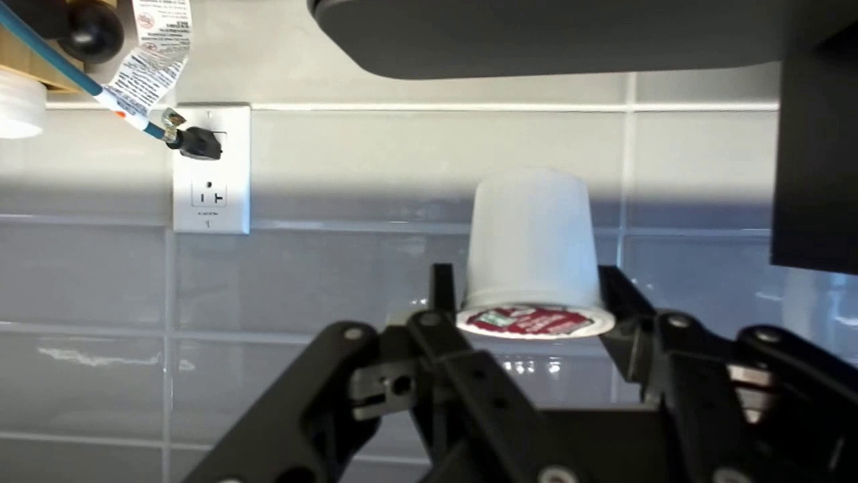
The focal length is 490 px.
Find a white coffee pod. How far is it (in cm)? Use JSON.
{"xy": [533, 234], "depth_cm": 15.4}
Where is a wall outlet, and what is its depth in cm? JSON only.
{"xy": [212, 167], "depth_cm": 44.1}
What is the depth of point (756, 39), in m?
0.236
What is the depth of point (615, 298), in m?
0.148
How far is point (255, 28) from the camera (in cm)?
43.5
